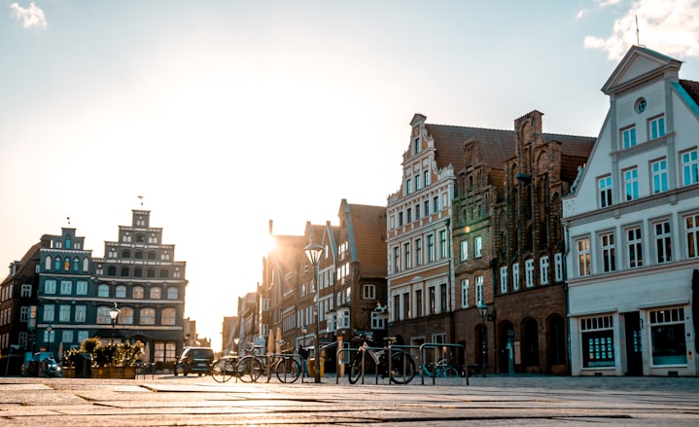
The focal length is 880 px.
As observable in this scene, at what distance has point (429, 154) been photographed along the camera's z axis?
54266 millimetres

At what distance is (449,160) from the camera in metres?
53.8

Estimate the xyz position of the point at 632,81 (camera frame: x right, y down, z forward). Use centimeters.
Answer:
(1151, -538, 3505)

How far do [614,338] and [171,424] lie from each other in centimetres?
3284

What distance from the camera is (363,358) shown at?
2601cm

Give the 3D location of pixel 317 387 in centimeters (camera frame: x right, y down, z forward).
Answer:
(-65, 356, 1814)

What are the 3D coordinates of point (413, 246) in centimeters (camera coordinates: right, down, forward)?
(413, 212, 5635)

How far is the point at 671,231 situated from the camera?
107 feet

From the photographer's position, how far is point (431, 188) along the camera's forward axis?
2104 inches

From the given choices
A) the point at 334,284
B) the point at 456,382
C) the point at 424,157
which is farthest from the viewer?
the point at 334,284

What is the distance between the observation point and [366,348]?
2567 cm

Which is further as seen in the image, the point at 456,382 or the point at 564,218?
the point at 564,218

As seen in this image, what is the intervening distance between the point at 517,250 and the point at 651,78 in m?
11.9

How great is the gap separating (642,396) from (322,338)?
58408mm

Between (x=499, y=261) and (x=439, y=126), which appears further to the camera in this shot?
(x=439, y=126)

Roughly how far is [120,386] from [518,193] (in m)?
30.8

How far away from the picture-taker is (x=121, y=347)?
40255 mm

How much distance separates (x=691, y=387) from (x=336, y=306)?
47519mm

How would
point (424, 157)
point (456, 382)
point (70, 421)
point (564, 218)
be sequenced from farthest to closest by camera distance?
point (424, 157)
point (564, 218)
point (456, 382)
point (70, 421)

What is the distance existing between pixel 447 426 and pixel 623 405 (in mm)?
4568

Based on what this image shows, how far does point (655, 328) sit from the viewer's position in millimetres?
33060

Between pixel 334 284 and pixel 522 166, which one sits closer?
pixel 522 166

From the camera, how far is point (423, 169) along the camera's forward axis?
55211 mm
